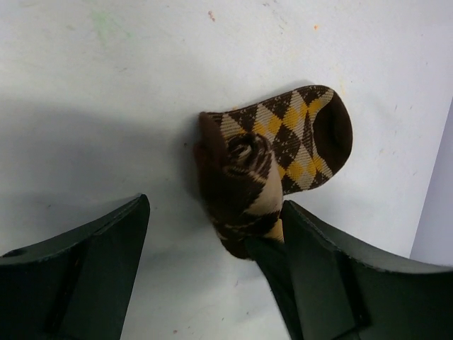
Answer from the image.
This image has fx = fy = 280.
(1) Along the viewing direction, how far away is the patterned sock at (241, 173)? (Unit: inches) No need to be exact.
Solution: 6
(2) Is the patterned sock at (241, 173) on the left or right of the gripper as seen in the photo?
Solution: right
